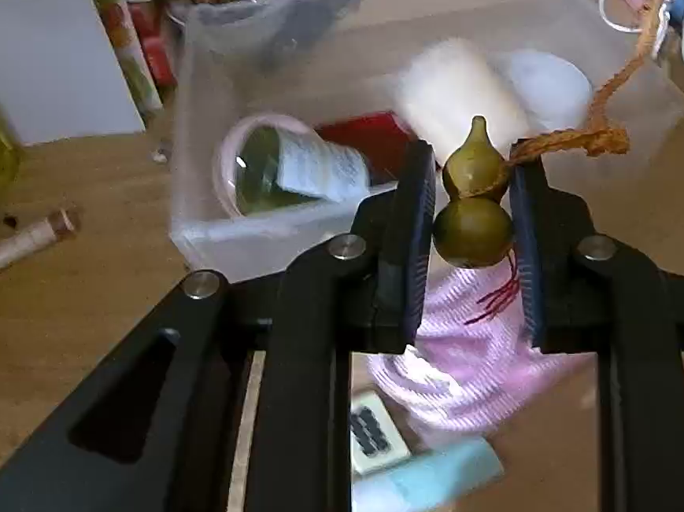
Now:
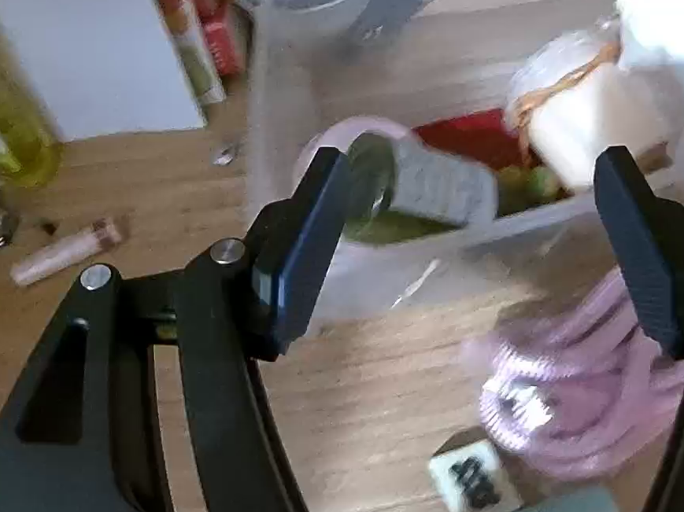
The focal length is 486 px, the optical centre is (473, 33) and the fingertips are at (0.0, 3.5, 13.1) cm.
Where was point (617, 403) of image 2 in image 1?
[486, 363]
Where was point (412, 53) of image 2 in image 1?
[325, 62]
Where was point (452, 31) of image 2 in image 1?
[362, 42]
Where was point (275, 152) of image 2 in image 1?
[200, 149]
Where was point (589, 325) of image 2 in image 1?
[459, 294]
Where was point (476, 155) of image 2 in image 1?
[356, 144]
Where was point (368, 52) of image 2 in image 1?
[286, 61]
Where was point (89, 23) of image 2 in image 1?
[45, 37]
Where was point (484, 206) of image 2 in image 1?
[357, 185]
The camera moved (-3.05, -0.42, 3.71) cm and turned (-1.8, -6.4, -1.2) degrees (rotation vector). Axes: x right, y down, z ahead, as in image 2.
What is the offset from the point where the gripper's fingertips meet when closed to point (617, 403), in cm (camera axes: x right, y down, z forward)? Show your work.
In image 1: (486, 363)
Lens distortion: too large to triangulate
Depth ≈ 13.4 cm
Right of the camera ≈ 5.3 cm
Down from the camera ≈ 13.6 cm
Offset = (right, down, depth) − fingertips = (5.3, 13.6, 13.4) − (0.0, 3.5, 13.1) = (5.3, 10.1, 0.3) cm
Is that point where the fingertips would close? no
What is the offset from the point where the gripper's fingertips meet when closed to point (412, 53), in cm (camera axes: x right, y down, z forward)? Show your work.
In image 1: (325, 62)
Lens distortion: too large to triangulate
Depth ≈ 29.6 cm
Right of the camera = (x − centre x) × depth ÷ focal length = (412 − 473) × 29.6 ÷ 486 = -3.7 cm
Down from the camera = (y − centre y) × depth ÷ focal length = (53 − 33) × 29.6 ÷ 486 = 1.2 cm
Offset = (right, down, depth) − fingertips = (-3.7, 1.2, 29.6) − (0.0, 3.5, 13.1) = (-3.7, -2.3, 16.5) cm
Is that point where the fingertips would close? no
